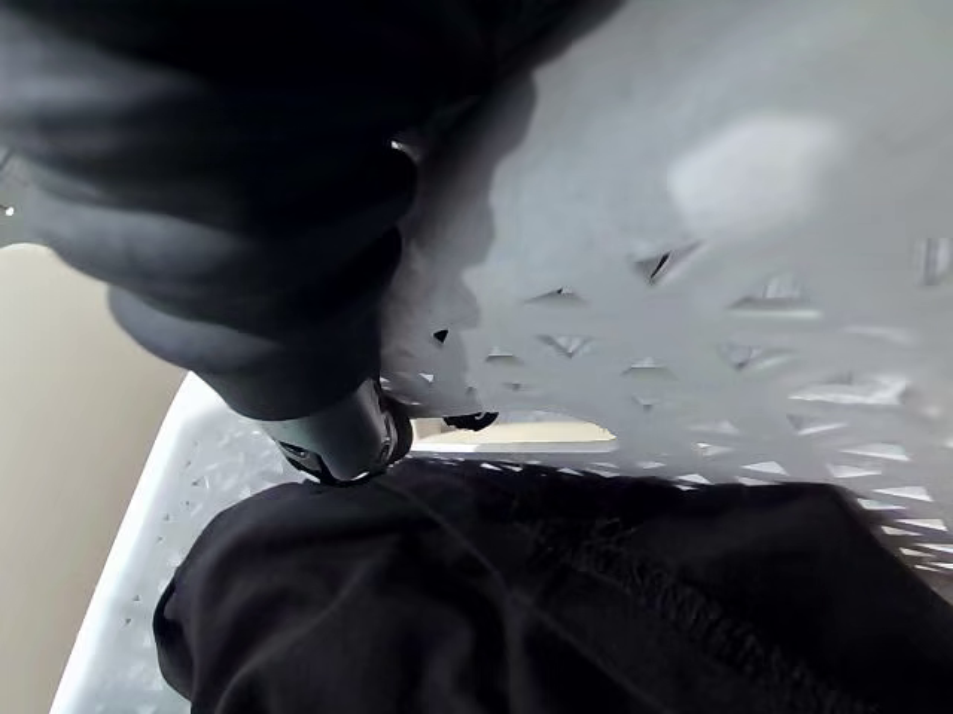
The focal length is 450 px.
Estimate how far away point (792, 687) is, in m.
0.067
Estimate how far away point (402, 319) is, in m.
0.073
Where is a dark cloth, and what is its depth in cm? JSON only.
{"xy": [547, 598], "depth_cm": 9.4}
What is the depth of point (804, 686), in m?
0.067
